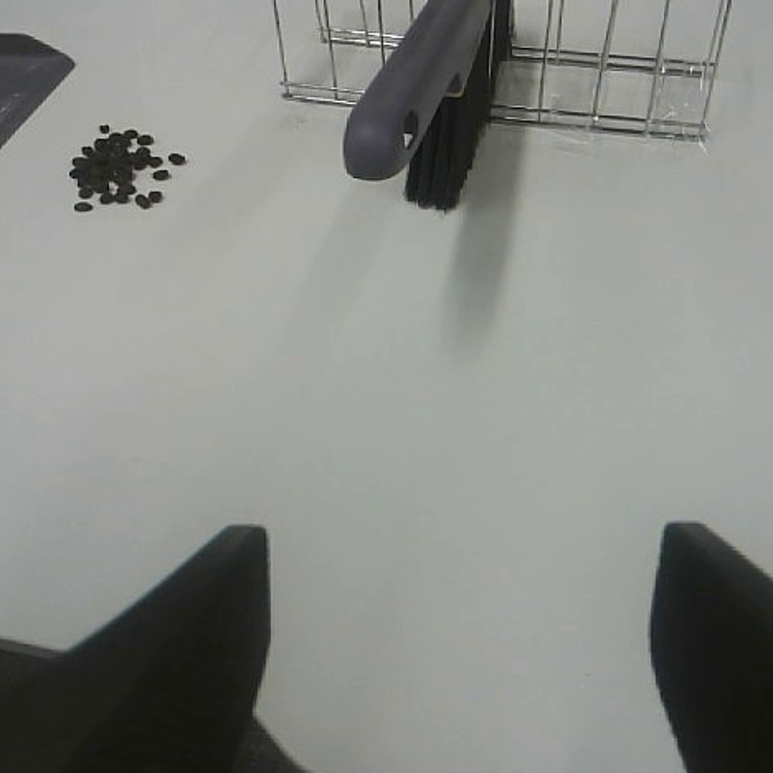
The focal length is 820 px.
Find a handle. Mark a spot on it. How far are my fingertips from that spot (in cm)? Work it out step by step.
Where the fingertips would meet: pixel (460, 582), depth ≈ 12.0 cm
Handle: pixel (428, 66), depth ≈ 38.8 cm
Forward = object depth - fingertip depth = 38.8 - 12.0 = 26.8 cm
Right of the fingertips ≈ -1.5 cm
Down from the fingertips ≈ -17.2 cm
Distance = sqrt(forward^2 + right^2 + down^2) = sqrt(26.8^2 + (-1.5)^2 + (-17.2)^2) = 31.9 cm
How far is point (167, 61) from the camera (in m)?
0.630
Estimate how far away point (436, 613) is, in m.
0.355
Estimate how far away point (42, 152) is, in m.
0.561
